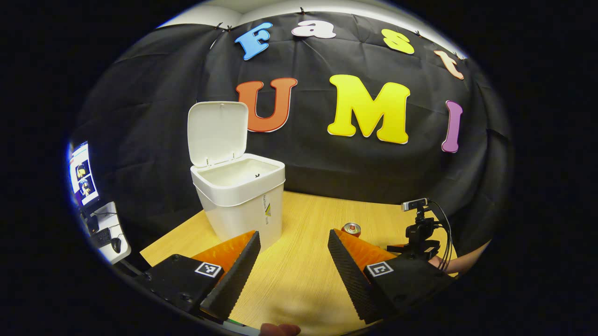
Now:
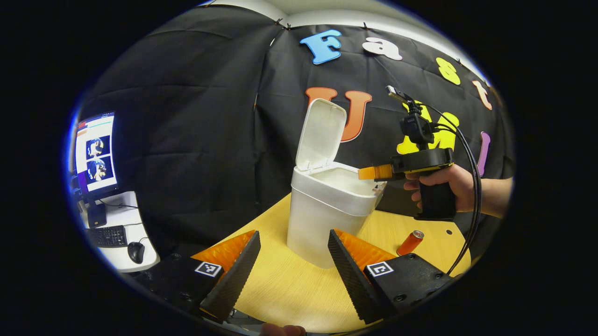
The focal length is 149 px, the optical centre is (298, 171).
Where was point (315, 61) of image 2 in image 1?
[245, 57]
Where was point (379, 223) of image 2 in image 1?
[323, 211]
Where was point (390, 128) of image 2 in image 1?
[319, 108]
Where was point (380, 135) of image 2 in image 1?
[309, 117]
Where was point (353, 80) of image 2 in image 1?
[279, 67]
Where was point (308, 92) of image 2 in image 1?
[238, 88]
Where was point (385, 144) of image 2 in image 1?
[314, 126]
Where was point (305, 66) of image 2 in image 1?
[237, 64]
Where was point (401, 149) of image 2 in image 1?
[332, 129]
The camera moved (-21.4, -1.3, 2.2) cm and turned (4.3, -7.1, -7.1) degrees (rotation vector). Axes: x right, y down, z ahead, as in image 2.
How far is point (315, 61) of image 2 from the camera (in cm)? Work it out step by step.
Match in image 1: (245, 57)
Lens distortion: too large to triangulate
Depth by eye ≈ 58.4 cm
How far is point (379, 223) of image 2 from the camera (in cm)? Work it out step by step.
Match in image 1: (323, 211)
Lens distortion: too large to triangulate
Depth by eye ≈ 56.5 cm
